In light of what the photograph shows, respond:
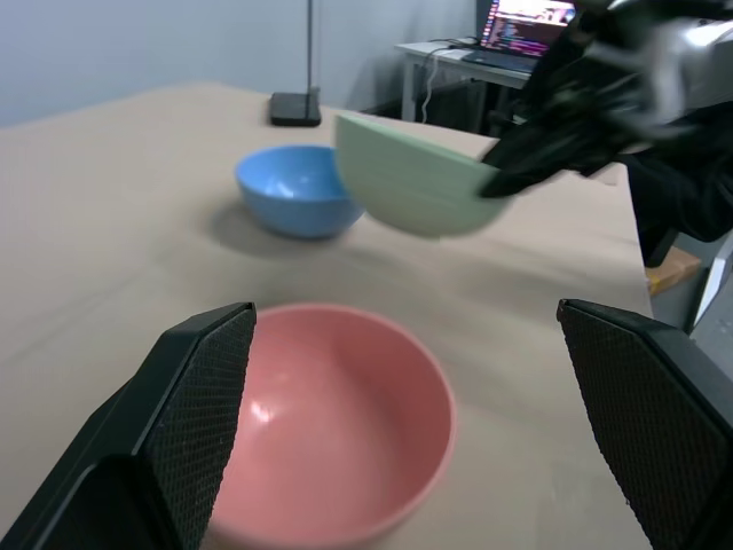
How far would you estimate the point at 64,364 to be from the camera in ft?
0.934

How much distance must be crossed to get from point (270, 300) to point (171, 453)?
287 mm

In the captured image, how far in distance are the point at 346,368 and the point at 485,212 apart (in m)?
0.132

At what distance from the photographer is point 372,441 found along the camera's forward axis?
24.4 centimetres

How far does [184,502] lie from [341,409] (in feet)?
0.657

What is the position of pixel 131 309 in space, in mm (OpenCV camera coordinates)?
(-174, 24, 330)

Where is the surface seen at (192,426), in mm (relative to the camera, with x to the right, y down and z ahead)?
(-26, 23, 68)

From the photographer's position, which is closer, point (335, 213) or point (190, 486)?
point (190, 486)

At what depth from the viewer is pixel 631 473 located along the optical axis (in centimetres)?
7.5

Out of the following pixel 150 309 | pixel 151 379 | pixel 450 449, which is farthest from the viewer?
pixel 150 309

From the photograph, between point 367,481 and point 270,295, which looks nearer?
point 367,481

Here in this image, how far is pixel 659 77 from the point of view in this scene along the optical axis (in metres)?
0.233

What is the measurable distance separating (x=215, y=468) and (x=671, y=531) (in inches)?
2.82

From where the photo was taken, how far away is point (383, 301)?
1.151 ft

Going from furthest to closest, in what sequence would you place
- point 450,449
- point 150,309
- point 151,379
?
1. point 150,309
2. point 450,449
3. point 151,379

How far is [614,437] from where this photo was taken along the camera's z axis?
0.080m

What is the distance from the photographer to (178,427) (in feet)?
0.208

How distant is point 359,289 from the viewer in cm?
36.3

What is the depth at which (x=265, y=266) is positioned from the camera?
0.384m

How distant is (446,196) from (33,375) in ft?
0.923

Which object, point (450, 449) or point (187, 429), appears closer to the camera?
point (187, 429)

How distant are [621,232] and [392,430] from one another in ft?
1.218

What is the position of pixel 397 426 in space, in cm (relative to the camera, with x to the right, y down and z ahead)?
(1.7, 8.2, 24.8)
